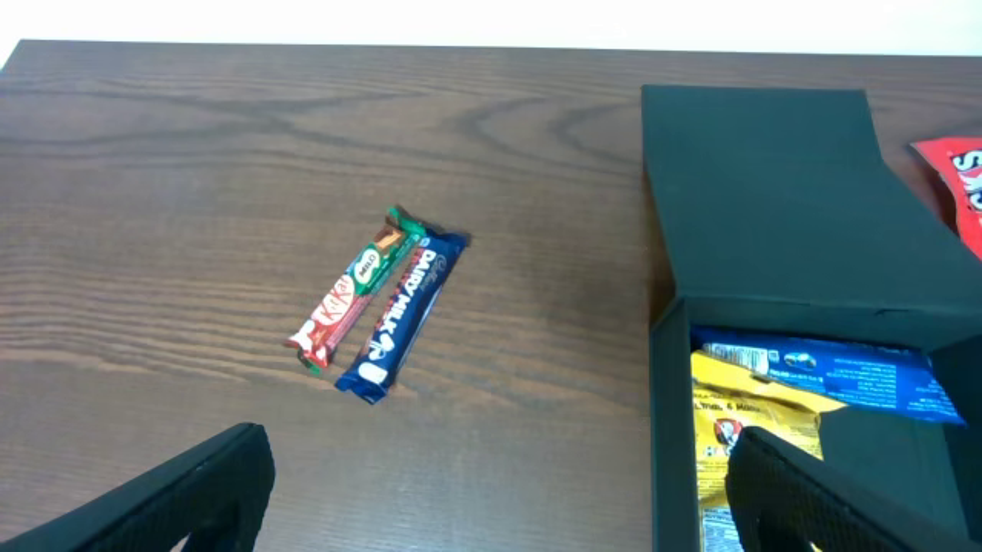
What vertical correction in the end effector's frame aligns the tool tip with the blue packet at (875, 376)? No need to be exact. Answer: Down: 5 in.
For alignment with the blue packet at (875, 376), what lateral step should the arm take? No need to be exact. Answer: Right: 10 in.
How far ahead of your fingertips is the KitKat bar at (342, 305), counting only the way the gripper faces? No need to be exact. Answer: 10 in.
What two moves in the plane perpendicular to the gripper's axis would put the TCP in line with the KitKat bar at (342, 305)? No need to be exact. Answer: Left: 5 in and down: 5 in.
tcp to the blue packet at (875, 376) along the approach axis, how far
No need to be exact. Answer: 7 in.
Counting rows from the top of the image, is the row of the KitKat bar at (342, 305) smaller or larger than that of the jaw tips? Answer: Smaller.
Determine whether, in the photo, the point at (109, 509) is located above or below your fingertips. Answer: Below.
